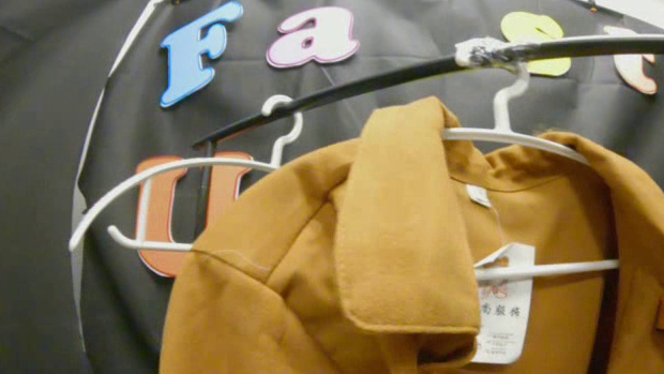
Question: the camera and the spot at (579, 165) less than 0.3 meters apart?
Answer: yes

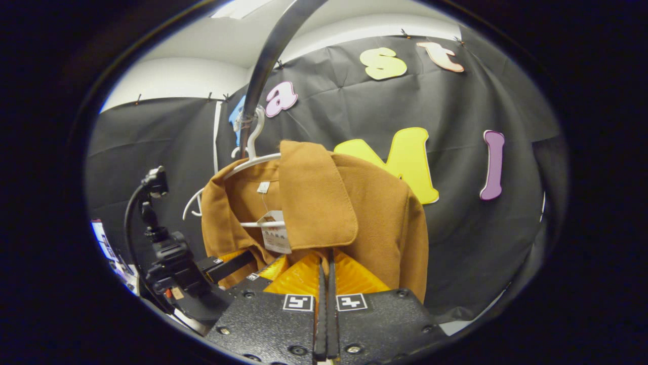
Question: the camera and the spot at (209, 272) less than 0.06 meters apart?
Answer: no

